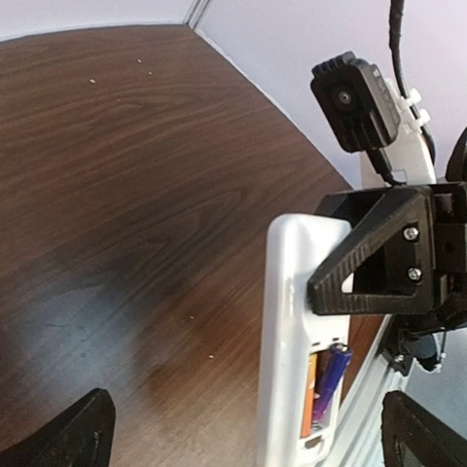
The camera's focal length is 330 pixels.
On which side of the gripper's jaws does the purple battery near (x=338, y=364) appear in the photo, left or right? right
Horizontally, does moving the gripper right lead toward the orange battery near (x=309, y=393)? Yes.
